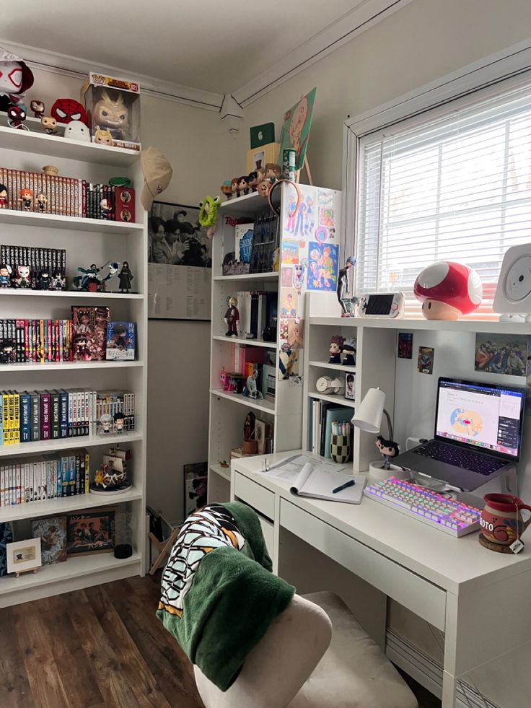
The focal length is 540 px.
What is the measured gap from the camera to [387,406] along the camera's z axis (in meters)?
2.13

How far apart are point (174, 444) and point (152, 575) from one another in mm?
738

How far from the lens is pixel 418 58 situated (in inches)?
81.4

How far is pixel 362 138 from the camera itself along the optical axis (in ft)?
7.75

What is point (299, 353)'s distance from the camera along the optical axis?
7.75ft

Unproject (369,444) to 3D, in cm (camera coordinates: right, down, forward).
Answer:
(41, 36, 211)

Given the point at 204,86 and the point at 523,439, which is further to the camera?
the point at 204,86

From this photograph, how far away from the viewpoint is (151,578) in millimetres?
2764

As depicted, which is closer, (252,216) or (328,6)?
(328,6)

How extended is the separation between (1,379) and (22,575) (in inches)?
37.7

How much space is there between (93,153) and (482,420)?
218cm

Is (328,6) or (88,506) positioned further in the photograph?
(88,506)

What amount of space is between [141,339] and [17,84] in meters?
1.28

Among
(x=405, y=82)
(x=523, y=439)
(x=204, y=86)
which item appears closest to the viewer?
(x=523, y=439)

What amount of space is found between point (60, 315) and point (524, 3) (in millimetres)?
2379

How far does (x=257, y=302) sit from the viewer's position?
2617 mm

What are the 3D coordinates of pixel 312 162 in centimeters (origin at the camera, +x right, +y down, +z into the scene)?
(23, -95, 267)

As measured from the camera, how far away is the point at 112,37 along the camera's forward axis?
2.55m

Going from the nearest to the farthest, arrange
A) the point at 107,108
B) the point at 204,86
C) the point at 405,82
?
the point at 405,82
the point at 107,108
the point at 204,86

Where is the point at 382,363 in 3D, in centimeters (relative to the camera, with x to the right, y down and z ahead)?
(46, 4, 211)

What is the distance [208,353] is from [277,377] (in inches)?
40.7

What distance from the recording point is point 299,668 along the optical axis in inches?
43.8

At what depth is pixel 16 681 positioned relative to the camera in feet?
6.53
